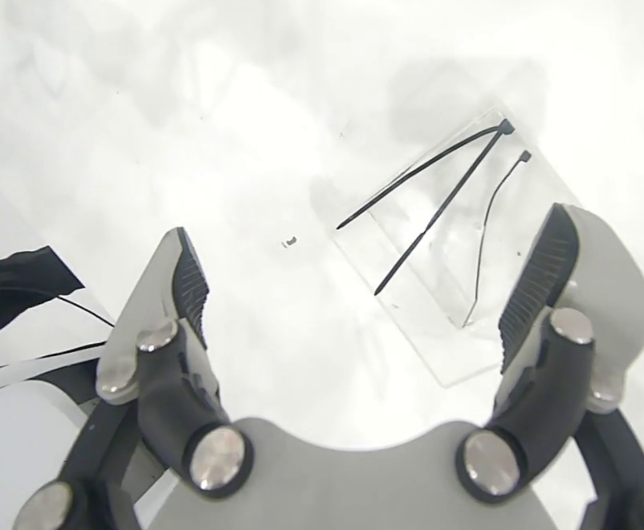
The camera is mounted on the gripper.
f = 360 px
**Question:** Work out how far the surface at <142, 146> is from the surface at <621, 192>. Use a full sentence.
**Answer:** Taking depth into account, the surface at <142, 146> and the surface at <621, 192> are 11.6 in apart.

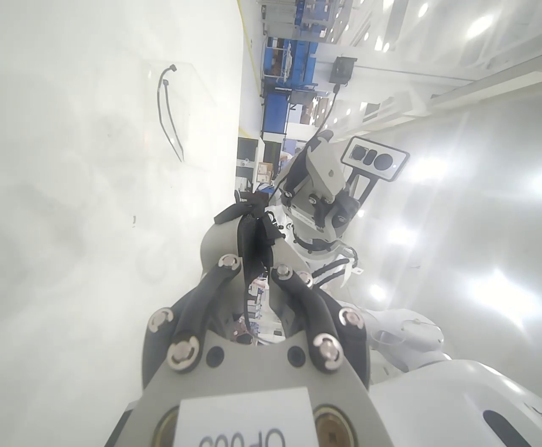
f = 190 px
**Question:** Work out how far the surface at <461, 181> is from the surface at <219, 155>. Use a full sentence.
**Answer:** Taking depth into account, the surface at <461, 181> and the surface at <219, 155> are 205.8 in apart.

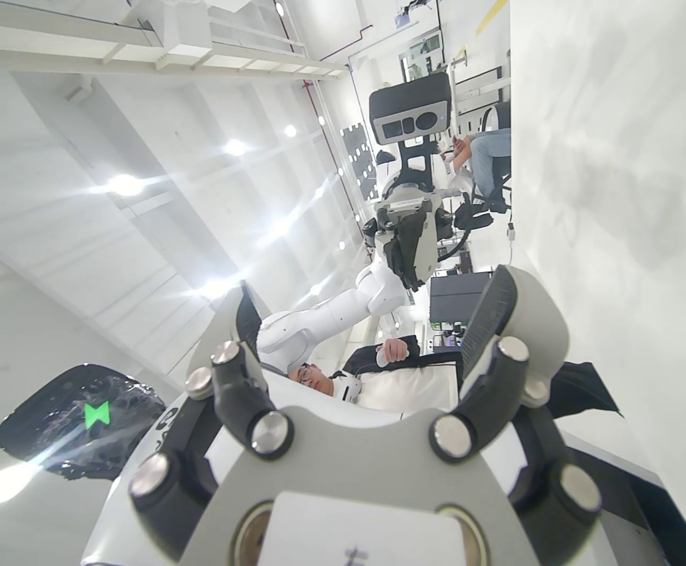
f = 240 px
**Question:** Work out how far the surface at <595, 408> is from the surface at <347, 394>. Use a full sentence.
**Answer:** Taking depth into account, the surface at <595, 408> and the surface at <347, 394> are 31.2 in apart.

